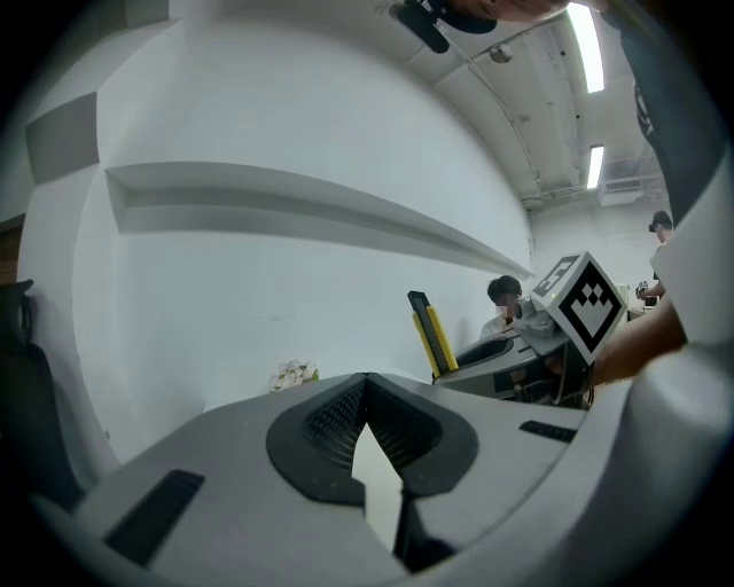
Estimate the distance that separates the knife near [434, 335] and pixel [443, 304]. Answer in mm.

939 millimetres

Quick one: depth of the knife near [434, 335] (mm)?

168 millimetres

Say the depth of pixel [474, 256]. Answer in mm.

1264 millimetres

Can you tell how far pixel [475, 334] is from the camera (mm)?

1299 millimetres

